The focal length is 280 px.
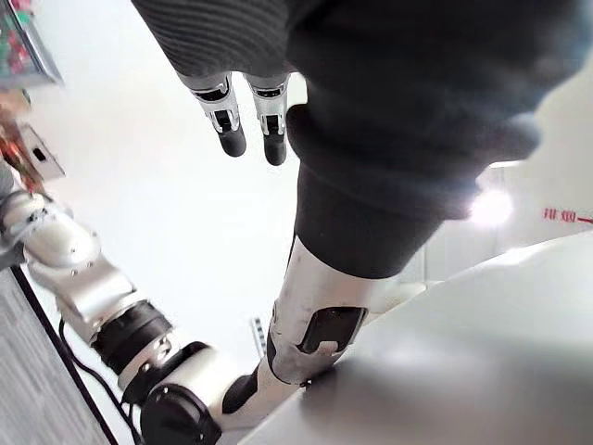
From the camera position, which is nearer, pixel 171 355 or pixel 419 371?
pixel 419 371

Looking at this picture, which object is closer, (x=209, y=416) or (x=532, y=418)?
(x=532, y=418)

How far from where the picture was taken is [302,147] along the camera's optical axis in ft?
0.235

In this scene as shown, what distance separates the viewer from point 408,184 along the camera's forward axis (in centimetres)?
6.8

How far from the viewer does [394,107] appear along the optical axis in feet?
0.190

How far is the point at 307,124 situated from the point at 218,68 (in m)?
0.036

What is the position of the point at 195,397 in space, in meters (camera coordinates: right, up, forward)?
(-0.087, -0.134, 0.226)

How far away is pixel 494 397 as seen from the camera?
86 millimetres

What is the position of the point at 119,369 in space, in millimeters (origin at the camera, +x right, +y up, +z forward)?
(-172, -128, 260)

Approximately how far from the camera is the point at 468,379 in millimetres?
95

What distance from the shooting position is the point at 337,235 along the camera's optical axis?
8.3cm

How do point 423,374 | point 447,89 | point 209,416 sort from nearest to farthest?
1. point 447,89
2. point 423,374
3. point 209,416

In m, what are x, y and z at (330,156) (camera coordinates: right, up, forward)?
(0.006, 0.018, 0.069)

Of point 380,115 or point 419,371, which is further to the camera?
point 419,371

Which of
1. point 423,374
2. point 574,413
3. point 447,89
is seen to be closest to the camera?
point 447,89

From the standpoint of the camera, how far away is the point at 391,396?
4.01 inches

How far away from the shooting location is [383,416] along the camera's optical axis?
0.097 m

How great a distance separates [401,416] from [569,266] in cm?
9.4

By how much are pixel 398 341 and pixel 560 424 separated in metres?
0.052

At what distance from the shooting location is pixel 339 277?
0.090m

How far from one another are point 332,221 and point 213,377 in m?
0.223

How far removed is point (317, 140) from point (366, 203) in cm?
2.0

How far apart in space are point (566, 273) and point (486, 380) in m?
0.062
